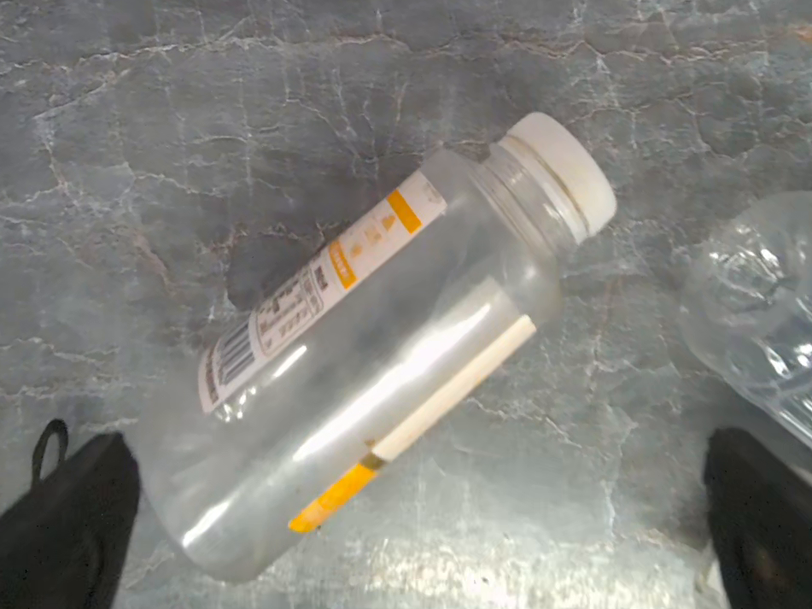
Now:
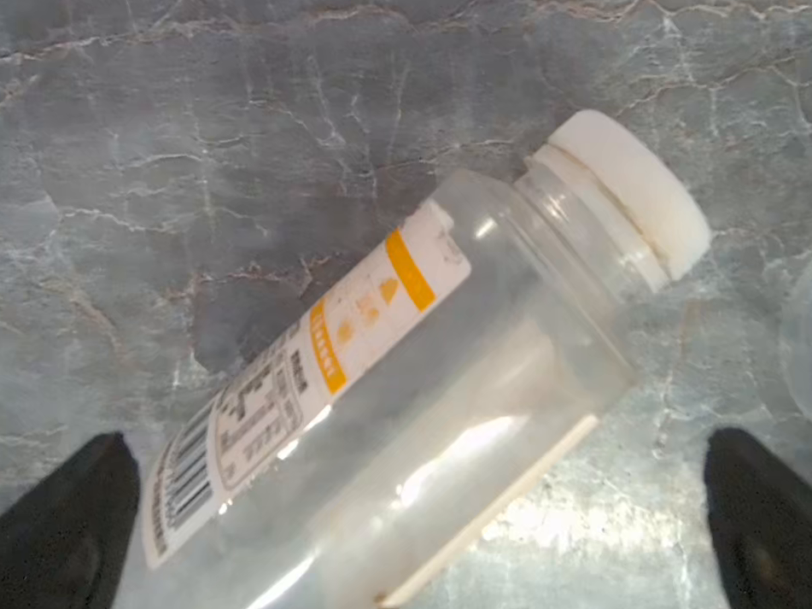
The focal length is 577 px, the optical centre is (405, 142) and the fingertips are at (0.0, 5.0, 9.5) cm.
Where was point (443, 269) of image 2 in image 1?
[428, 206]
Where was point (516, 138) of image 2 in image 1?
[485, 140]
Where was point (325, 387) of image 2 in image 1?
[341, 284]
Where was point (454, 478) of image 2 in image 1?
[431, 353]
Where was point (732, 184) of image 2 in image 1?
[647, 186]
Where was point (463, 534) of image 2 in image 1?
[438, 395]
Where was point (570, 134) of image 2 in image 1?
[523, 128]
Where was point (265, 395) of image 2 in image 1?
[295, 296]
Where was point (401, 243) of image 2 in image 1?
[398, 194]
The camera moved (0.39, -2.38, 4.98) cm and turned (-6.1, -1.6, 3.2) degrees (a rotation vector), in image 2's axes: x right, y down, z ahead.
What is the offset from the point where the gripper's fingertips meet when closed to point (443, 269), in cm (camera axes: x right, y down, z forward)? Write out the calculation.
Match in image 1: (428, 206)
Lens distortion: small
With the camera's turn undone = (428, 206) rotated by (6.1, 1.6, -3.2) degrees = (446, 143)
Parallax in y = 143 - 269 = -126 px
Pixels from centre = 143 - 142 = 1 px
Depth = (focal length × move down - pixels from centre × move ahead) / parallax = (577 × (-2.38) - 1 × 4.98) / (-126) = (-1373.26 - 4.98) / (-126) = -1378.24 / (-126) = 10.9 cm
Right of the camera ≈ 0.7 cm
Down from the camera ≈ 2.2 cm
Offset = (right, down, depth) - fingertips = (0.7, 2.2, 10.9) - (0.0, 5.0, 9.5) = (0.7, -2.8, 1.4) cm
Between the fingers? no
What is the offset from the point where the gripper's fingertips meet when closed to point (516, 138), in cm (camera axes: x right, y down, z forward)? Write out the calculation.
Match in image 1: (485, 140)
Lens distortion: small
With the camera's turn undone = (485, 140) rotated by (6.1, 1.6, -3.2) degrees = (500, 73)
Parallax in y = 73 - 138 = -65 px
Pixels from centre = 73 - 142 = -69 px
Depth = (focal length × move down - pixels from centre × move ahead) / parallax = (577 × (-2.38) - (-69) × 4.98) / (-65) = (-1373.26 - (-343.62)) / (-65) = -1029.64 / (-65) = 15.8 cm
Right of the camera = (x - centre x) × depth / focal length = (516 - 405) × 15.8 / 577 = 3.0 cm
Down from the camera = (y - centre y) × depth / focal length = (138 - 142) × 15.8 / 577 = -0.1 cm
Offset = (right, down, depth) - fingertips = (3.0, -0.1, 15.8) - (0.0, 5.0, 9.5) = (3.0, -5.1, 6.3) cm
Between the fingers? no
